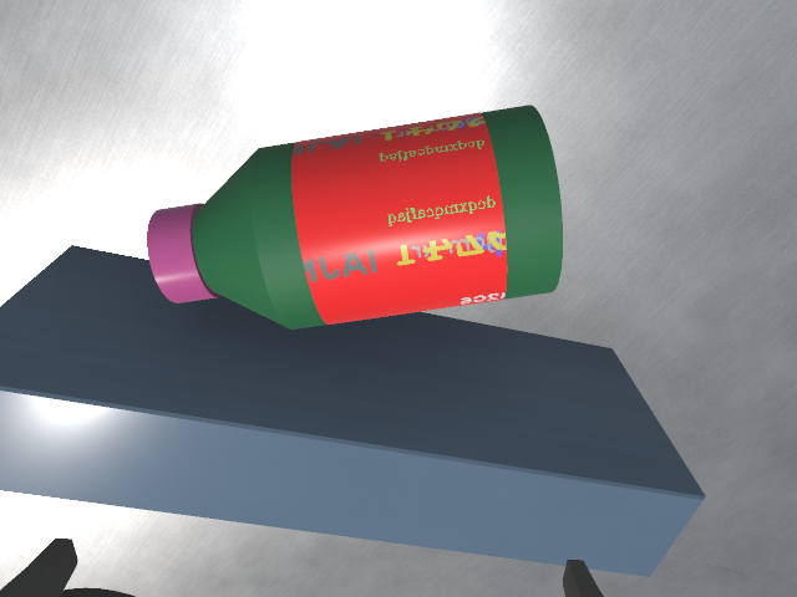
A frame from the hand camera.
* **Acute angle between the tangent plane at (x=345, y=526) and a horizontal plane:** 0 deg
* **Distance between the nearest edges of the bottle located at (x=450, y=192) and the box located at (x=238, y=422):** 0.004 m
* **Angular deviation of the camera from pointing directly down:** 29 deg
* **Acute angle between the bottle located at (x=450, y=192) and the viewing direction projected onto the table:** 84 deg
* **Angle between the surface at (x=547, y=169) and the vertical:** 53 deg
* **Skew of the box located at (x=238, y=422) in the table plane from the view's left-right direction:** 13 deg
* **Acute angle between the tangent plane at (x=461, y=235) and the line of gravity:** 79 deg
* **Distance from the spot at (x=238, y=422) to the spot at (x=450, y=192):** 0.082 m
